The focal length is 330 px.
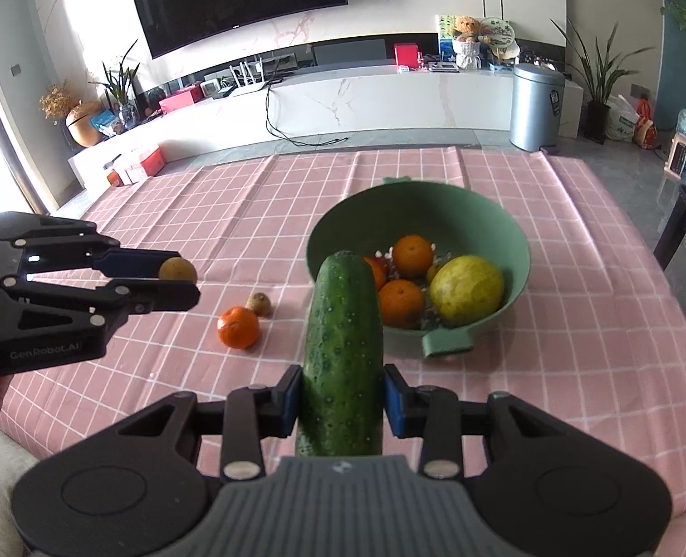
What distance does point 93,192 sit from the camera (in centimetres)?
190.9

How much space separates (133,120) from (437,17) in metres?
1.975

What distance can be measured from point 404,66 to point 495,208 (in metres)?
1.573

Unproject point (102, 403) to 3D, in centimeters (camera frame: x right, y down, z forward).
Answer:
(-28.2, 14.3, 30.4)

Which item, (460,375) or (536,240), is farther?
(536,240)

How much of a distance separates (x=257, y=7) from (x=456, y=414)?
6.475ft

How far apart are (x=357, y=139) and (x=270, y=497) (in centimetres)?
172.4

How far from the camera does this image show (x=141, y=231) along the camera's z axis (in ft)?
1.796

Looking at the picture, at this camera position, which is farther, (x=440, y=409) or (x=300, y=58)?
(x=300, y=58)

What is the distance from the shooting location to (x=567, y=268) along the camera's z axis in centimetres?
33.8

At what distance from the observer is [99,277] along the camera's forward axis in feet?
1.546

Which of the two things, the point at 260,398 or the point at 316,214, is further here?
the point at 316,214

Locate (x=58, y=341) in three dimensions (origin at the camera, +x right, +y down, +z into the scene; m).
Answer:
(-0.113, 0.024, 0.098)

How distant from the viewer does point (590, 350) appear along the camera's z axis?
0.866 feet

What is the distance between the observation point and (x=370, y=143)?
1556mm

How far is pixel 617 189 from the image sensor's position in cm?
110.1

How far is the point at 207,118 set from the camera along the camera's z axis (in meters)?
1.689

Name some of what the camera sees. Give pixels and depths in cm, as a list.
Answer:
- low white cabinet (393,104): 154.2 cm
- table (597,349): 26.2 cm
- small brown fruit (259,304): 34.5 cm
- metal bin (536,106): 117.9 cm
- long green cucumber (343,349): 12.5 cm
- yellow-green round fruit (467,290): 27.3 cm
